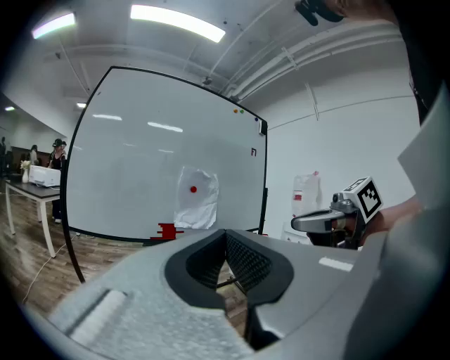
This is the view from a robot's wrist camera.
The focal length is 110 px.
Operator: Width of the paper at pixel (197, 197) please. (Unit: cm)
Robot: 20.8 centimeters
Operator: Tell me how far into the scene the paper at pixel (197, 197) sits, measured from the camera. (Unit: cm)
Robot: 52.8 centimeters
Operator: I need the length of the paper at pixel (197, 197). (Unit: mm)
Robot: 299 millimeters
